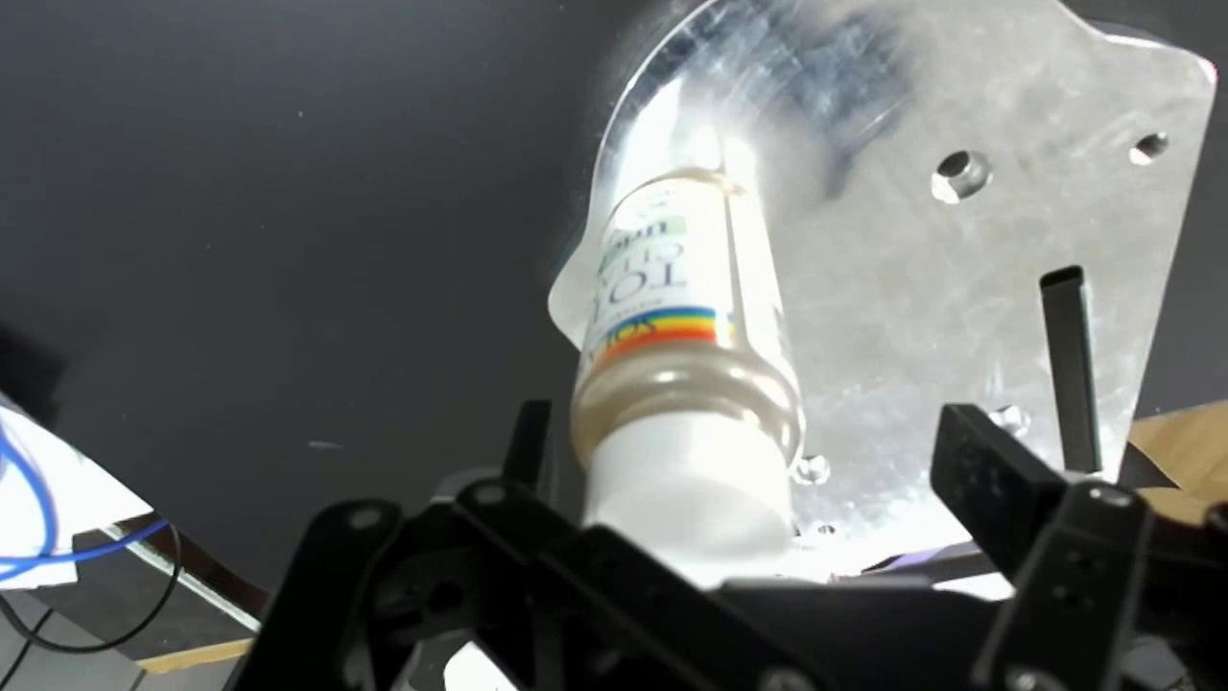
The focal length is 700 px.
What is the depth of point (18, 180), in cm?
24.0
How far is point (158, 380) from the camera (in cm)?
29.5
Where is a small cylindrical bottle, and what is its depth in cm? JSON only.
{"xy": [688, 423], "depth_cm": 12.9}
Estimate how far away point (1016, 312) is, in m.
0.222
